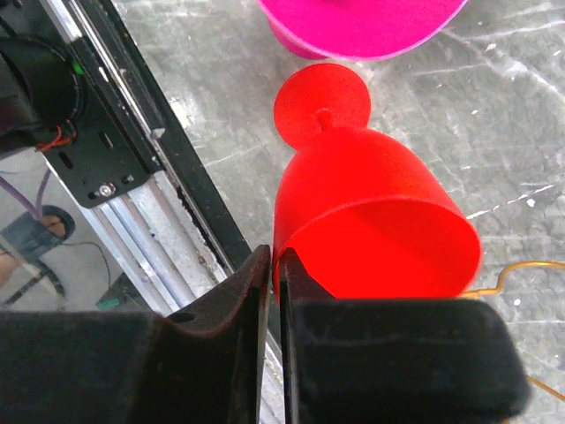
Between pixel 462,58 and pixel 533,212, the lens is nearest to pixel 462,58.
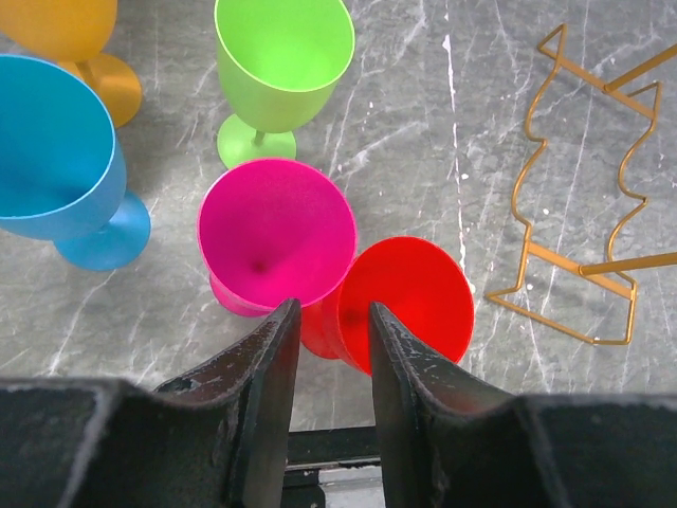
Between pixel 136,88 and pixel 23,112, the lens is nearest to pixel 23,112.
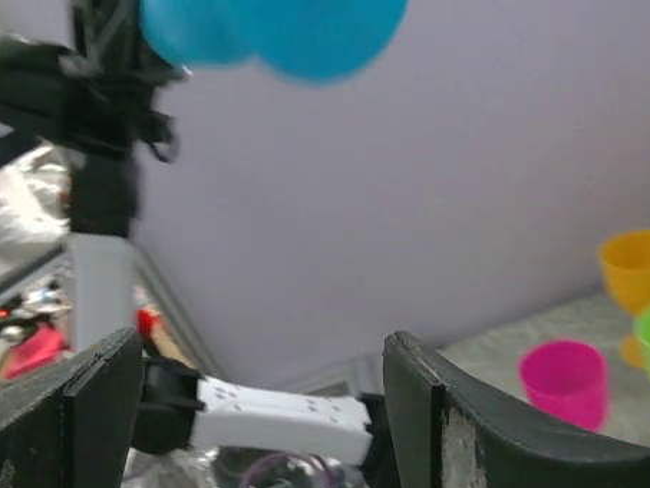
Between pixel 432,437 and pixel 320,238, the lens is nearest to pixel 432,437.
